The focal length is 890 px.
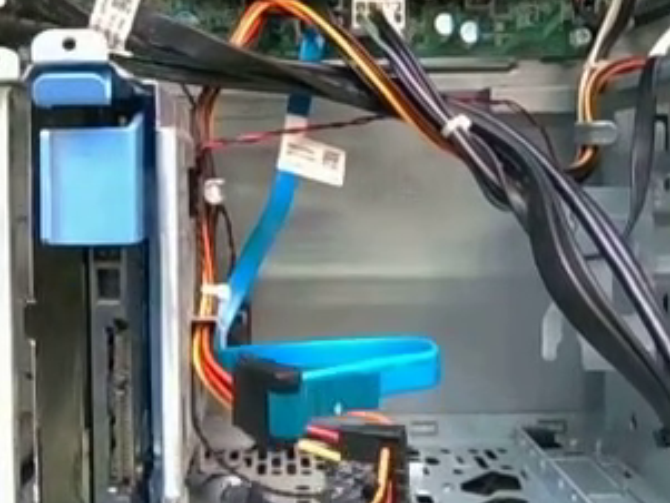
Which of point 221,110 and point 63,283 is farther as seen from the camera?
point 221,110

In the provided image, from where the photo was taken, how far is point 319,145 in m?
0.30

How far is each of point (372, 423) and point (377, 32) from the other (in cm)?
14.1

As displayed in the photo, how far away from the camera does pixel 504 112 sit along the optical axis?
0.34 meters

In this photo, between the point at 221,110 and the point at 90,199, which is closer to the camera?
the point at 90,199

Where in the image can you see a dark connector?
(363, 464)

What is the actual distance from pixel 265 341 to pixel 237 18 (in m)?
0.13

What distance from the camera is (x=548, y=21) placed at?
0.34m

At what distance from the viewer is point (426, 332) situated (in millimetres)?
362

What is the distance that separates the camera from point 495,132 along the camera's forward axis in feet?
0.93

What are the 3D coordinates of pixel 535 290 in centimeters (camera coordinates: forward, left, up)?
(36.5, -7.9, -1.5)

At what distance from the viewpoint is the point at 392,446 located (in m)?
0.21

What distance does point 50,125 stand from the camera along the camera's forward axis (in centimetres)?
19.5

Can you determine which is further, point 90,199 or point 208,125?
point 208,125

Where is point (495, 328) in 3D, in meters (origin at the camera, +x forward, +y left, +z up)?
(0.365, -0.063, -0.030)

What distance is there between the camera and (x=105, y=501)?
204mm

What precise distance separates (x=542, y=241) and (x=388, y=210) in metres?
0.11

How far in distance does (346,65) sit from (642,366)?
13.0 cm
